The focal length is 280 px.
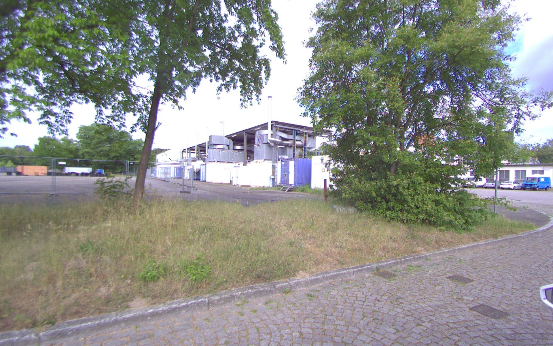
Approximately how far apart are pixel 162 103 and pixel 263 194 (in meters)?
13.1

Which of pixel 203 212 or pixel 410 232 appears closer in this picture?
pixel 410 232

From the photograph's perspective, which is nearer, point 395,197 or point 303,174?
point 395,197

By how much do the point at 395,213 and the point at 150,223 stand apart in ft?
19.0

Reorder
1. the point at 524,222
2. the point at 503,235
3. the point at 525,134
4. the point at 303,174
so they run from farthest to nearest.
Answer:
the point at 303,174
the point at 524,222
the point at 503,235
the point at 525,134

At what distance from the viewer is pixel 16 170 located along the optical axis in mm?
73359

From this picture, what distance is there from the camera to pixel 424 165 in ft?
24.9

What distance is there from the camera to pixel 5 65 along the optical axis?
3498mm

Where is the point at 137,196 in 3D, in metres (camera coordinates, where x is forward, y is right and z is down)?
(6.32, -3.13, 0.46)

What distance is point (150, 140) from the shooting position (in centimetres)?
663

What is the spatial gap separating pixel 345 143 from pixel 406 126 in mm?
2786

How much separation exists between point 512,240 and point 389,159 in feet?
12.4

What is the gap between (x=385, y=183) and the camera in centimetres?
760

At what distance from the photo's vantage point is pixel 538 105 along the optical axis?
5.85 metres

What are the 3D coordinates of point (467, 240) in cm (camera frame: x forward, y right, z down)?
(663, 442, 146)

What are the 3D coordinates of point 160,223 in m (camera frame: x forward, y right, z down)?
(6.18, -2.56, 1.00)

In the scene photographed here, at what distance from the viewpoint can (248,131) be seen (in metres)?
38.9

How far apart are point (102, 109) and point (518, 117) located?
1028cm

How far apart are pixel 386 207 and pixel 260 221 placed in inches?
139

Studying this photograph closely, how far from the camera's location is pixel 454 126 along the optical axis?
8.51 metres

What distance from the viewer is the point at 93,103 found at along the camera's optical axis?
7738mm

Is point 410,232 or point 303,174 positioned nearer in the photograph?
point 410,232

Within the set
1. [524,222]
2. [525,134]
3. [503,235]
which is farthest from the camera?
[524,222]
